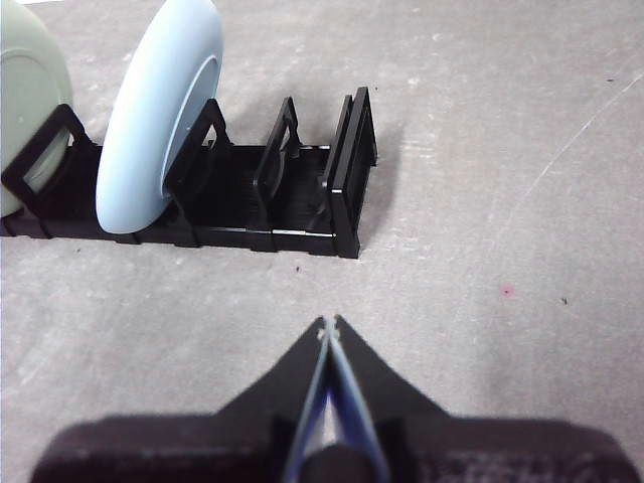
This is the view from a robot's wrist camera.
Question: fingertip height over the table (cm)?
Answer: 18.2

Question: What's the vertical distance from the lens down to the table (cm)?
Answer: 29.6

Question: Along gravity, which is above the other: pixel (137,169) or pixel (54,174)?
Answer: pixel (137,169)

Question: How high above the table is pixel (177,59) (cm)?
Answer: 15.8

